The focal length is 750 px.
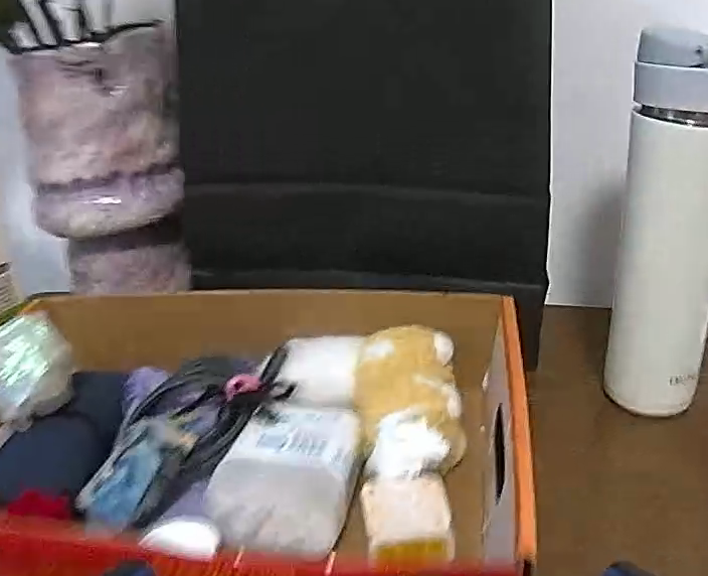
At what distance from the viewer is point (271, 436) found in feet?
1.208

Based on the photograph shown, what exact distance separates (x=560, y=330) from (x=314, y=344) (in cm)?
20.9

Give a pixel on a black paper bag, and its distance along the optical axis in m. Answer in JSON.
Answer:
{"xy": [369, 90], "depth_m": 0.461}

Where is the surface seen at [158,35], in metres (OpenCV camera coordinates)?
(-0.141, -0.186, 0.511)

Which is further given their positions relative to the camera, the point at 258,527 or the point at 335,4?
the point at 335,4

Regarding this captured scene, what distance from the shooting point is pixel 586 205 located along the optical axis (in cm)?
56.6

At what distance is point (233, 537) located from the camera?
33.9 cm

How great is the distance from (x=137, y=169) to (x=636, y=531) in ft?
1.326

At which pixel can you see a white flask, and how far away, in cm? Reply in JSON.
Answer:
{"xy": [671, 241], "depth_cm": 39.8}

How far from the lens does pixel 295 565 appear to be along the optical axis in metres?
0.257

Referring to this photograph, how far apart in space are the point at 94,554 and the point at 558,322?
400 millimetres

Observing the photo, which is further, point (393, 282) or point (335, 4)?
point (393, 282)

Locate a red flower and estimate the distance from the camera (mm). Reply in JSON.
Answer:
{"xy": [39, 505], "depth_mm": 351}

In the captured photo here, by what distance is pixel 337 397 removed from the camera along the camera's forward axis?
0.411m

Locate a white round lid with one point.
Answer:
(183, 535)

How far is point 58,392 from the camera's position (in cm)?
40.1

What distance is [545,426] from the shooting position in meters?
0.440

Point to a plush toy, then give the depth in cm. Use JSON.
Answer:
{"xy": [409, 387], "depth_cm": 39.0}

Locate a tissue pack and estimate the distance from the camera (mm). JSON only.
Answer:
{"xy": [289, 472], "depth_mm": 342}

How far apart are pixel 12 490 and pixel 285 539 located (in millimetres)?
156

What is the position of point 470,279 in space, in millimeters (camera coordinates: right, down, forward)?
(76, -6, 489)

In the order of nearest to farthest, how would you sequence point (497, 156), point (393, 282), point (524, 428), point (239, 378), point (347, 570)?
point (347, 570) → point (524, 428) → point (239, 378) → point (497, 156) → point (393, 282)

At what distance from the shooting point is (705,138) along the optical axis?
1.211 feet
